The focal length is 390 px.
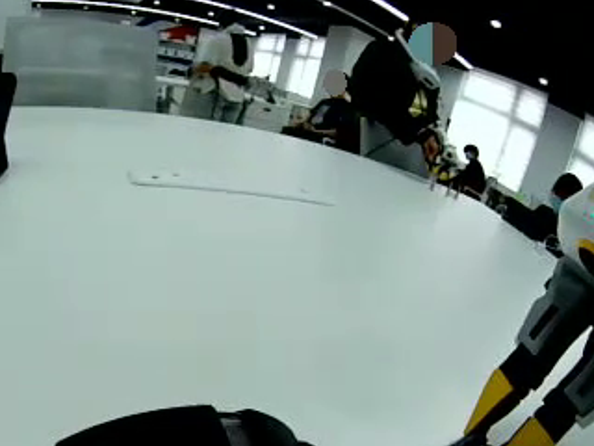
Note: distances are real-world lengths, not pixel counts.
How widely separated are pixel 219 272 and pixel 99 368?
145 millimetres

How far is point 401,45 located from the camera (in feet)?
5.02

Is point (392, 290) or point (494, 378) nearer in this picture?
point (494, 378)

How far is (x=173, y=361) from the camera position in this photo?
197mm

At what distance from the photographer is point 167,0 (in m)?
5.93

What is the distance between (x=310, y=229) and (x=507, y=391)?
30.7cm

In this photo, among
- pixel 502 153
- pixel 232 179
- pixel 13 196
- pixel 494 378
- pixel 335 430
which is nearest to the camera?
pixel 335 430

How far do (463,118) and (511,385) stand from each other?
6911mm

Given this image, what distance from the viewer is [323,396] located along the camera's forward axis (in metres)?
0.21

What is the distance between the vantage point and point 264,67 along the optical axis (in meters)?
6.79

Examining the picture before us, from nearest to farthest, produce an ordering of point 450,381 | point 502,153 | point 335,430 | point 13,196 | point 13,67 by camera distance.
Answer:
point 335,430 → point 450,381 → point 13,196 → point 13,67 → point 502,153

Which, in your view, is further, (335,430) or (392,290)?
(392,290)

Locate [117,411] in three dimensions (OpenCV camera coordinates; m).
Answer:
(-0.081, 0.086, 0.151)

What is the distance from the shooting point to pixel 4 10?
300.5 cm

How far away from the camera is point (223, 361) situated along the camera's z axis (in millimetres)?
212

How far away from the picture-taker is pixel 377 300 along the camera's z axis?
14.27 inches

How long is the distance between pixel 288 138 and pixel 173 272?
38.39 inches

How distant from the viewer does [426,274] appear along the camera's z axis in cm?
48.6

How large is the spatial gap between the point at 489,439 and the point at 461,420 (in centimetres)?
2.8

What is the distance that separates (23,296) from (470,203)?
166.4 centimetres

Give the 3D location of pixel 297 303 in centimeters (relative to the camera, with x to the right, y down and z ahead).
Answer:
(0.1, 6.2, 30.3)

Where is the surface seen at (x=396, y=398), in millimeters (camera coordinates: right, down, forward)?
(71, 110, 237)
